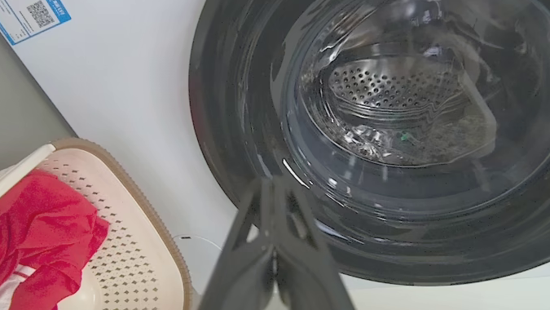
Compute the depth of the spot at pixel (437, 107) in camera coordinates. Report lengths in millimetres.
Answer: I'd estimate 498 mm.
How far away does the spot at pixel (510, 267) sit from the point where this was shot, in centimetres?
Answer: Approximately 50.1 cm.
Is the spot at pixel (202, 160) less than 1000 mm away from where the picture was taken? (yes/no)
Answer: yes
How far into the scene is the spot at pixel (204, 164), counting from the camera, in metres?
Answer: Around 0.554 m.
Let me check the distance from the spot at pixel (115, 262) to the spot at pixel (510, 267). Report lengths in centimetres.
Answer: Estimated: 53.2 cm.
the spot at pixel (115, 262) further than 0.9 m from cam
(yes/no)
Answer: no
